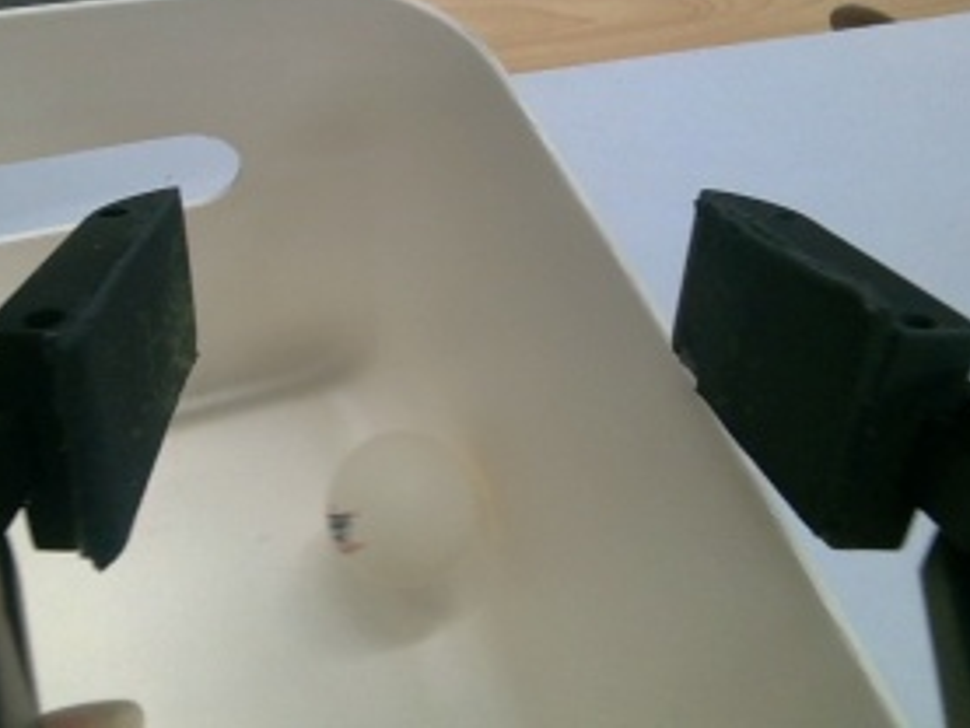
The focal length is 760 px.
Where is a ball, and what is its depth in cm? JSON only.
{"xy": [400, 533], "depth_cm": 24.0}
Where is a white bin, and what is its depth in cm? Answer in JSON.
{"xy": [558, 239], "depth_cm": 14.1}
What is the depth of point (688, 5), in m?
0.45
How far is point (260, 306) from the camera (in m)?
0.23
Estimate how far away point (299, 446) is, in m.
0.25
